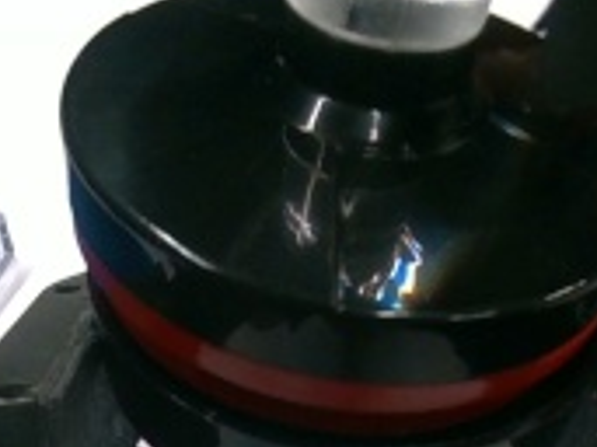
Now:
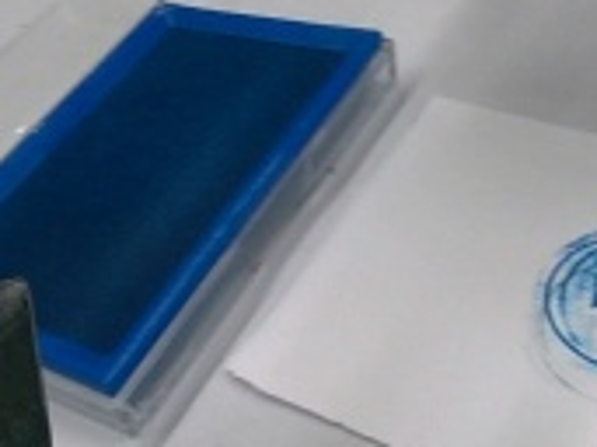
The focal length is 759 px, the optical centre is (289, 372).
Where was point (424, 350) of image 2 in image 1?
out of view
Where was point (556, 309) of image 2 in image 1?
out of view
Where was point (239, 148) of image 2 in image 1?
out of view
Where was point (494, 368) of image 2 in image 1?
out of view
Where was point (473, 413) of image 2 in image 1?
out of view
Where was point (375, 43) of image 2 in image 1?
out of view
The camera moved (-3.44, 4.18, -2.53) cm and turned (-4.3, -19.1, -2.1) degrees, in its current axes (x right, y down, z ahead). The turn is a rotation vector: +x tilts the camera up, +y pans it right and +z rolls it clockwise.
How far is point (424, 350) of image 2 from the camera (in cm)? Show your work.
In image 1: out of view, so can't triangulate
Depth ≈ 17.1 cm
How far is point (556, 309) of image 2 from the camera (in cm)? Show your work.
In image 1: out of view, so can't triangulate
Depth ≈ 17.0 cm
